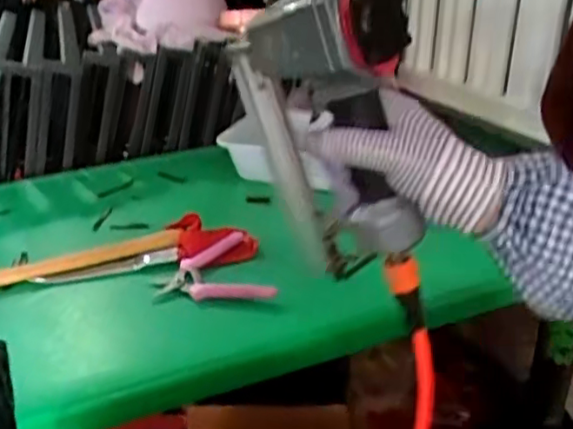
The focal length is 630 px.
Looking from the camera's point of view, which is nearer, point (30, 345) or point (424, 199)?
point (424, 199)

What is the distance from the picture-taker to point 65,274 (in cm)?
72.3

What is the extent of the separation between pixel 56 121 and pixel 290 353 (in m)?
0.607

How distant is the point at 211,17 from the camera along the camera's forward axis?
0.994 metres

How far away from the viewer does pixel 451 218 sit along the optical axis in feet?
1.481

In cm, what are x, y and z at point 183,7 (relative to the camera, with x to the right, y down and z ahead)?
(-16.2, -32.4, 98.6)

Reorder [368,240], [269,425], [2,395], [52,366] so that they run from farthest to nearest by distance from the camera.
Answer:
[269,425] > [52,366] > [368,240] > [2,395]

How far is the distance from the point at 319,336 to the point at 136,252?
0.811 ft

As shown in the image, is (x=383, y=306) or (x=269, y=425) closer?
(x=383, y=306)

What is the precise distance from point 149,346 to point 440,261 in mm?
300

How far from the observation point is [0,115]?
0.984 metres

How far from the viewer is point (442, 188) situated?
43.3 centimetres

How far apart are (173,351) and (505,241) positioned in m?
0.345

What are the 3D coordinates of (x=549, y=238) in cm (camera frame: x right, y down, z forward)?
(16.6, 1.5, 40.7)

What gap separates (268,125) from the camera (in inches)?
20.10

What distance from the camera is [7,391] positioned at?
1.398 ft

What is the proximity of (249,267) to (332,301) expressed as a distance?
0.393 feet

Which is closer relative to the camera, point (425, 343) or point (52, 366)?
point (425, 343)

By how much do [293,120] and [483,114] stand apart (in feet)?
1.871

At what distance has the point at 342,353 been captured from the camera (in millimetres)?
668

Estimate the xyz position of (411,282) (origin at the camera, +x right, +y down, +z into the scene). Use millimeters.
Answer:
(98, 53, 500)

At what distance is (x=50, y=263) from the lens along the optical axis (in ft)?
2.387

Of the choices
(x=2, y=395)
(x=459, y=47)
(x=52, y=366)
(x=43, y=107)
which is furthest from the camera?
(x=459, y=47)
